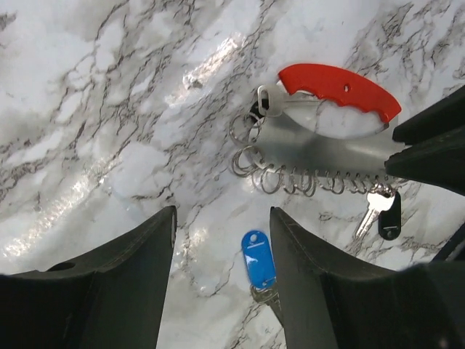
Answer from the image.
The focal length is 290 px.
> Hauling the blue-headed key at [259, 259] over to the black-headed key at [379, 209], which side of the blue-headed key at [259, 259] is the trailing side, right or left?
left
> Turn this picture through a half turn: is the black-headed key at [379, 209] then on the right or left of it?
left
